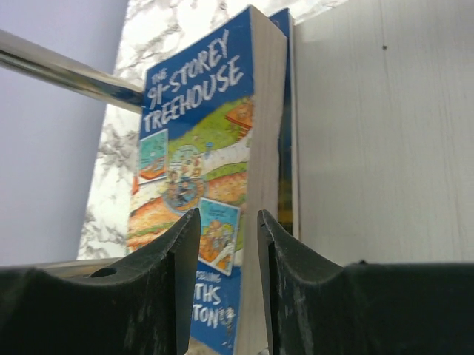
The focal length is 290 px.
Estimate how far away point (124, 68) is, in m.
0.49
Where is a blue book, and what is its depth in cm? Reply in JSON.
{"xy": [212, 101], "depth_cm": 19.0}
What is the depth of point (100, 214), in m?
0.47
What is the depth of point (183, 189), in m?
0.20
